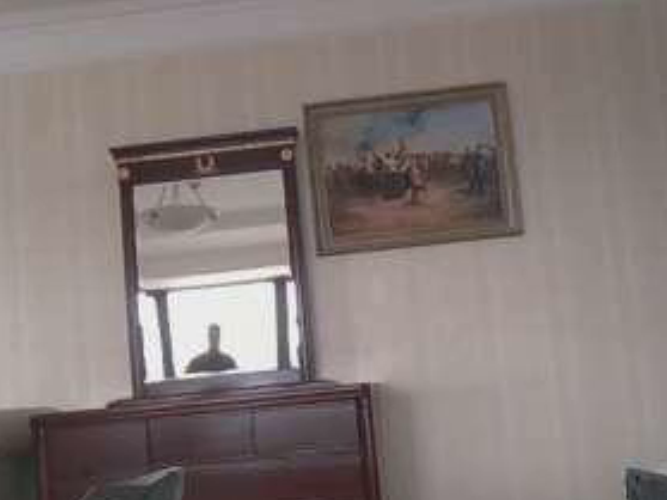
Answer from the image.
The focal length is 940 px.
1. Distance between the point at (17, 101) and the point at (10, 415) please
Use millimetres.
1378 mm.
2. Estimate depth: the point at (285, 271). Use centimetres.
363.9 cm.
